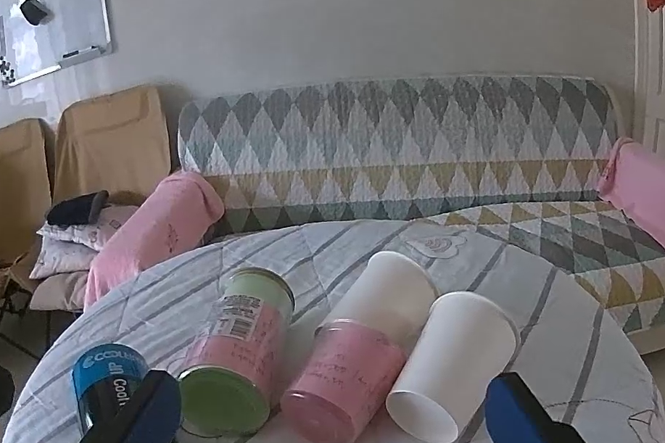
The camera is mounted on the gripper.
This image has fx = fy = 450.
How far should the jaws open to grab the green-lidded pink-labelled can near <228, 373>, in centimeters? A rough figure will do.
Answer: 6 centimeters
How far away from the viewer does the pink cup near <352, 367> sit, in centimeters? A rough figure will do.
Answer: 27 centimeters
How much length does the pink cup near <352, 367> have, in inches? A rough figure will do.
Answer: 3 inches
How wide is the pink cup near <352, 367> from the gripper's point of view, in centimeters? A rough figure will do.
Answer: 6 centimeters
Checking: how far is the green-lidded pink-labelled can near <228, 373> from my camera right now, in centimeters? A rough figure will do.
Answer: 27 centimeters
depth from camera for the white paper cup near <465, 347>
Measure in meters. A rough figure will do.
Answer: 0.27 meters
